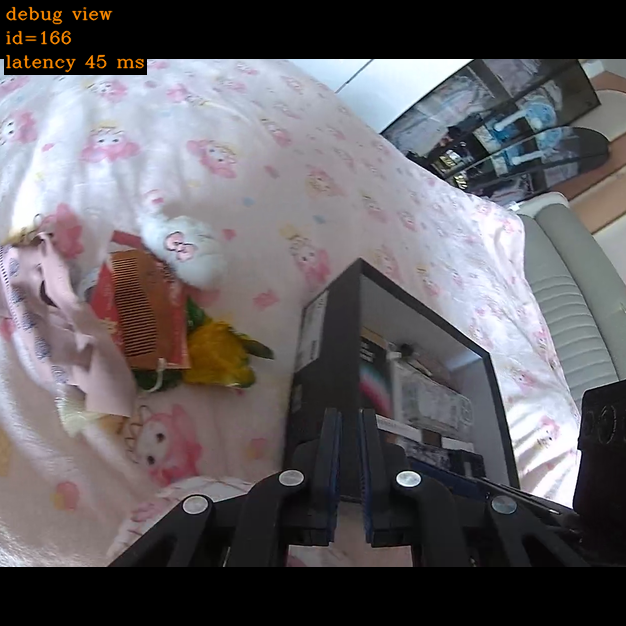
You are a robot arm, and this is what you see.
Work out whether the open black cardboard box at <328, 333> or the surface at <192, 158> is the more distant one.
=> The surface at <192, 158>
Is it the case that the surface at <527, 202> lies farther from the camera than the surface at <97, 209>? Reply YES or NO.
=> YES
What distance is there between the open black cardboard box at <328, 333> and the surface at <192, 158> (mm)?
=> 308 mm
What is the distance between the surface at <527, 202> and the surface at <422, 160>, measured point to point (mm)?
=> 824 mm
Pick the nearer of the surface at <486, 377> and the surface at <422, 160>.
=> The surface at <486, 377>
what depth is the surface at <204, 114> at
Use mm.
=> 437 mm
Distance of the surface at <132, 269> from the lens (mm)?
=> 254 mm
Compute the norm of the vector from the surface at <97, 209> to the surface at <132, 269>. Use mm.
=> 90 mm
